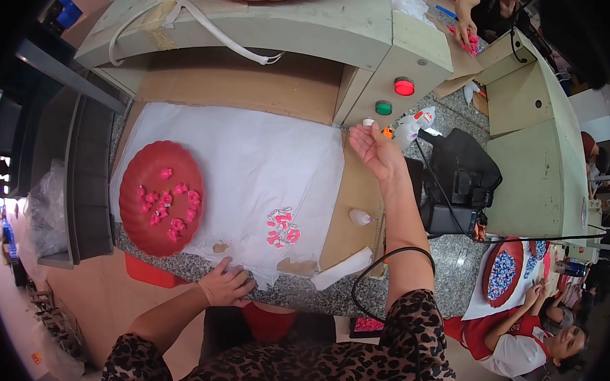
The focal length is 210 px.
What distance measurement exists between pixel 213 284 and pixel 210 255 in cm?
6.8

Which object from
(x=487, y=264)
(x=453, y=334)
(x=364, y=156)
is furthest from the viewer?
(x=453, y=334)

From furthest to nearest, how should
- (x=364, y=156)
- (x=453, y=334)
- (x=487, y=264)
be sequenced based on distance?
(x=453, y=334)
(x=487, y=264)
(x=364, y=156)

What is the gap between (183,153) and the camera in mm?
417

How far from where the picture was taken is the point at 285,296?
1.410ft

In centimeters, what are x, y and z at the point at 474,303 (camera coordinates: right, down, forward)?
(54.1, 34.7, 44.3)

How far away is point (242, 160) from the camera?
1.396 ft

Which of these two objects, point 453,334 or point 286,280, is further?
point 453,334

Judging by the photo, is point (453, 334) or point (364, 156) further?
point (453, 334)

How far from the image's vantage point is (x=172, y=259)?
0.424m

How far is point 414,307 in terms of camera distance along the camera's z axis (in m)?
0.258

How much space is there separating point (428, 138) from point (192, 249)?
633 mm

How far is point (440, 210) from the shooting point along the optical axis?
0.420 m

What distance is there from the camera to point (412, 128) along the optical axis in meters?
0.399

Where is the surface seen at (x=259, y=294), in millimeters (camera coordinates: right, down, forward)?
(-102, 230, 427)

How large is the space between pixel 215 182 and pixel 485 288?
802mm

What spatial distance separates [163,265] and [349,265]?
1.473 ft

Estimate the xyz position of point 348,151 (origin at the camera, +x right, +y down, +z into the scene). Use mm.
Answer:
(92, -84, 444)

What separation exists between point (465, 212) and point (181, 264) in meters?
0.700

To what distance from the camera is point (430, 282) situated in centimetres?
29.4

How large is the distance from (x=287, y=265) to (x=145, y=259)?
38.6cm

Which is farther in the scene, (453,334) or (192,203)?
(453,334)

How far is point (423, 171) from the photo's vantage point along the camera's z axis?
45.8cm
